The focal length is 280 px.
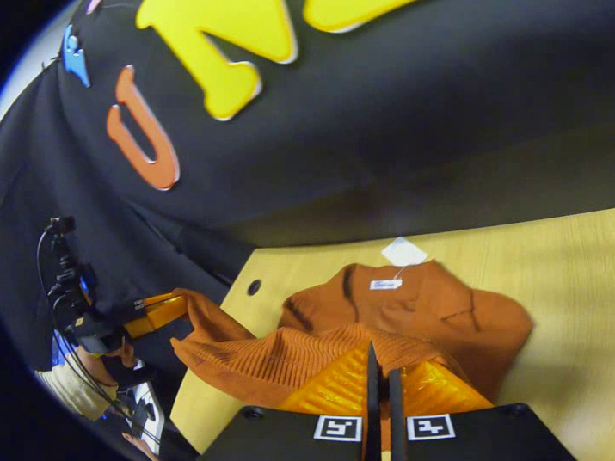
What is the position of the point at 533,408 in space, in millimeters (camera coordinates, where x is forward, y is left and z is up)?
(160, -216, -229)

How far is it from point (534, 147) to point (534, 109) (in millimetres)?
51

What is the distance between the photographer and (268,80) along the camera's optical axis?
26.7 cm

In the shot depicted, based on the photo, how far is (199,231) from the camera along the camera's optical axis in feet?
2.886

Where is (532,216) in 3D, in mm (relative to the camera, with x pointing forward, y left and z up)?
(286, -305, 20)

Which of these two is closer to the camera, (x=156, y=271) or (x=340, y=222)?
(x=340, y=222)

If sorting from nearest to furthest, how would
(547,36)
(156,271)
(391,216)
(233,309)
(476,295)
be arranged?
(547,36) < (476,295) < (391,216) < (233,309) < (156,271)

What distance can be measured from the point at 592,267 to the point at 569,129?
21.2 cm

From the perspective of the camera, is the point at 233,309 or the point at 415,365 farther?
the point at 233,309

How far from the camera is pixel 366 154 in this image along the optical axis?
0.303 metres

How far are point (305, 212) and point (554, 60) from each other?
43.3 centimetres

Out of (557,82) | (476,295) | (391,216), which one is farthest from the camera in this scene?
(391,216)

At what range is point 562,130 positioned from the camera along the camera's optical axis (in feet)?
0.510

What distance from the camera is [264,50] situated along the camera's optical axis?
9.19 inches

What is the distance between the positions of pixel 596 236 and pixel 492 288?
0.180m

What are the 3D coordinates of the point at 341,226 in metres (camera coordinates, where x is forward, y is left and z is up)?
(0.494, -0.060, 0.008)

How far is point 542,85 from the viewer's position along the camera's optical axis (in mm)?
133

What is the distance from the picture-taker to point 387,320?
389 millimetres

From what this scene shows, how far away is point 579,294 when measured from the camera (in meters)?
0.202

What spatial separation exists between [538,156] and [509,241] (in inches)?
7.25

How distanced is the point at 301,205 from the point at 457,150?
10.99 inches

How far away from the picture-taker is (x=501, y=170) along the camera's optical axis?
0.239 m

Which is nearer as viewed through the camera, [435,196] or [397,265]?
[435,196]
